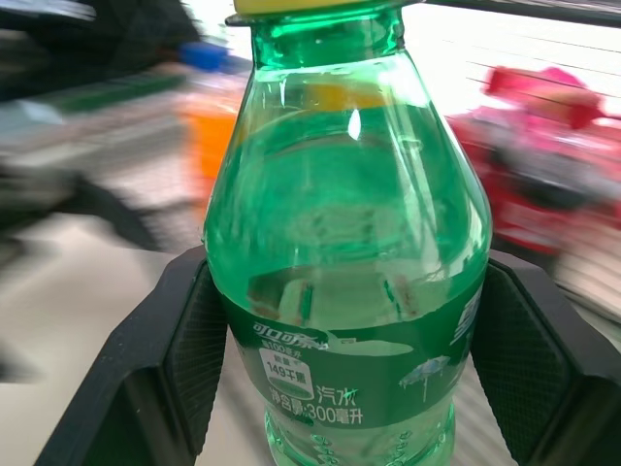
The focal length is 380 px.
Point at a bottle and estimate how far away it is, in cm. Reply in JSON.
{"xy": [340, 342], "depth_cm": 6.2}
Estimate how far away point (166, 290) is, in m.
0.070
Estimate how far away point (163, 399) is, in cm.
6.1
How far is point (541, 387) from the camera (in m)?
0.063
